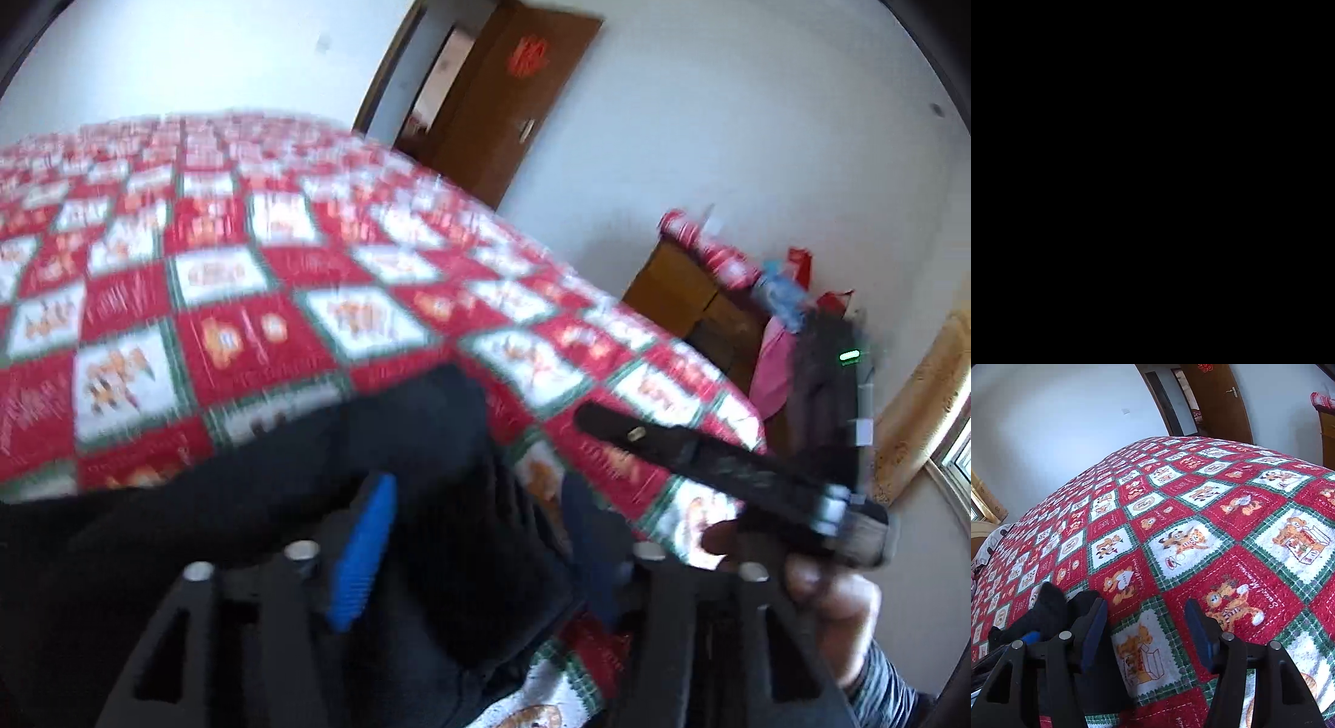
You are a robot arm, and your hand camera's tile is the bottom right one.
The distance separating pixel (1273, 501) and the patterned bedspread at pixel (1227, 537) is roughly 8.4 cm.
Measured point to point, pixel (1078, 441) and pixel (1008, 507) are 142.6 cm apart.
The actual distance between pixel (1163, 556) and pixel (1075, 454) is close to 235.5 cm.
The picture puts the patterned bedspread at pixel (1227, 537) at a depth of 18.0 cm.
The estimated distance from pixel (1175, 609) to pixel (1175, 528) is 12.2 cm.
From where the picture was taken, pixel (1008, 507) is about 186.3 cm away.
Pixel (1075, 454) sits 191.4 cm from the camera.
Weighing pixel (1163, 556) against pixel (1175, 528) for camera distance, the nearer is pixel (1163, 556).
